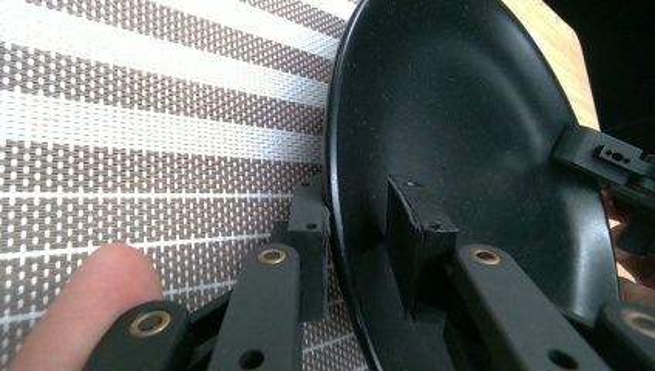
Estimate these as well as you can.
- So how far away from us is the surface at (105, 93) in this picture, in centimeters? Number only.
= 8.4
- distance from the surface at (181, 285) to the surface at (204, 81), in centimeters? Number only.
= 6.0
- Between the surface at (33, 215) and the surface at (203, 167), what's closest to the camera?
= surface at (33, 215)
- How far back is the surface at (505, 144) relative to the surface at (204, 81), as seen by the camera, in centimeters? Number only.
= 8.9
